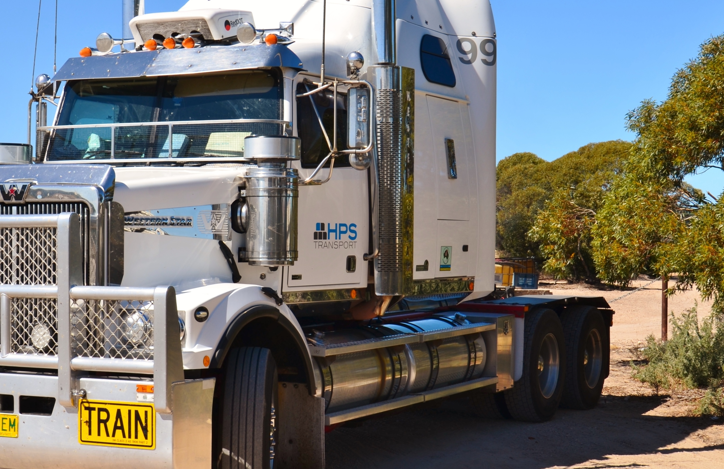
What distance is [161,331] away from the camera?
5.46m

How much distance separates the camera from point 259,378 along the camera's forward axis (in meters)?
6.27

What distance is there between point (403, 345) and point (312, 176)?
2.07 meters

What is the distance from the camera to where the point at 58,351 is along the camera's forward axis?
566 centimetres

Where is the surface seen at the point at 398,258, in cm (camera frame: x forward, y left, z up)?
(839, -31, -21)

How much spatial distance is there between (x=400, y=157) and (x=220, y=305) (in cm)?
274

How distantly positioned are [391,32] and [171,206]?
8.80ft

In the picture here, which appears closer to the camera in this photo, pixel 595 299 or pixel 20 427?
pixel 20 427

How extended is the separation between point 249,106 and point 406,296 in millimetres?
2367

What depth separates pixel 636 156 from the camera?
573 inches

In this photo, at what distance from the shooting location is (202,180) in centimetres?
672

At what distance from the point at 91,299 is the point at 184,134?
2024 millimetres

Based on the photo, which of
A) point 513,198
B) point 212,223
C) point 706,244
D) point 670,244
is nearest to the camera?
point 212,223

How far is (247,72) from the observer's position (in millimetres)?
7333

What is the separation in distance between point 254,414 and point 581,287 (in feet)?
90.6

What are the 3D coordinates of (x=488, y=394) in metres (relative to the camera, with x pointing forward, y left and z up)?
(10.87, -1.38, -1.75)

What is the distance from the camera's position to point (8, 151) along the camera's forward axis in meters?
7.48

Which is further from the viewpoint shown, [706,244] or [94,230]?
[706,244]

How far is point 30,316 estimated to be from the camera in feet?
19.4

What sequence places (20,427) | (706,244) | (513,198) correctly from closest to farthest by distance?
(20,427), (706,244), (513,198)

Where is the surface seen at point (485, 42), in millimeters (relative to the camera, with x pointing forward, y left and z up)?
(10115, -1268, 1971)

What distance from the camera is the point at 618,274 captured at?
48.1 feet

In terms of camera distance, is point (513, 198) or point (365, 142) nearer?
point (365, 142)
